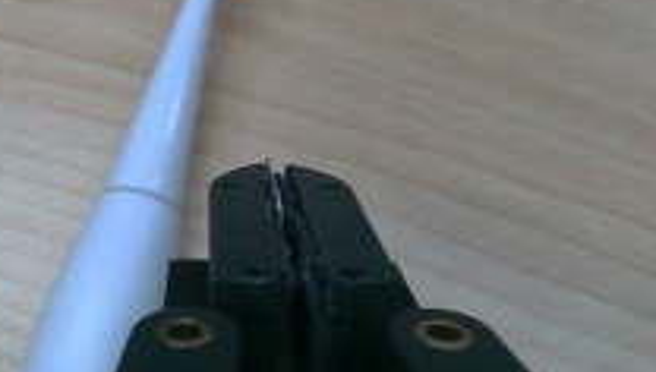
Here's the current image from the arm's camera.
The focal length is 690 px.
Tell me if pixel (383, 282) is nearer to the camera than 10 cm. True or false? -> true
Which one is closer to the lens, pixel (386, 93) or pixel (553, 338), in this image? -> pixel (553, 338)
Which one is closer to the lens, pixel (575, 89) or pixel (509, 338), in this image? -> pixel (509, 338)
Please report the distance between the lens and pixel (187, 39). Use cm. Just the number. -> 15.1
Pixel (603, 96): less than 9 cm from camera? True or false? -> false
